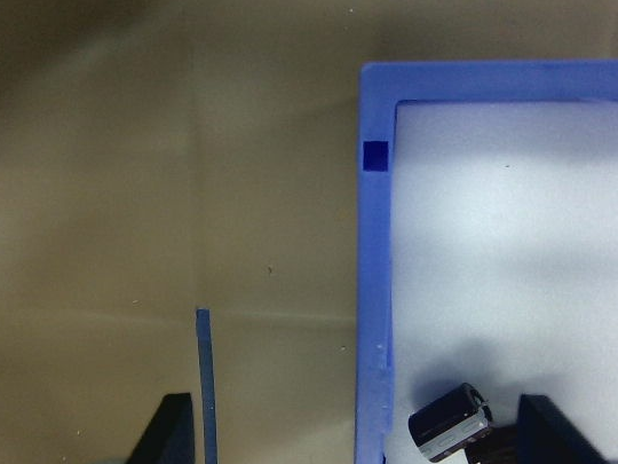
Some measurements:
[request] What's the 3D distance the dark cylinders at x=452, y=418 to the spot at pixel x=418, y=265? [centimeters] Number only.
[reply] 8.9
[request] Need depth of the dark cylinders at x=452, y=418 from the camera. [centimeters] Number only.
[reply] 29.9
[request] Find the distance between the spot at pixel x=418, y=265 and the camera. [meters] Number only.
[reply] 0.303
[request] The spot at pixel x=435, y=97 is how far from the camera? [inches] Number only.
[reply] 6.6
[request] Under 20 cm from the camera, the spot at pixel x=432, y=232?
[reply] no
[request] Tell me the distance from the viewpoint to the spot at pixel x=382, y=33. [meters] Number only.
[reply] 0.295
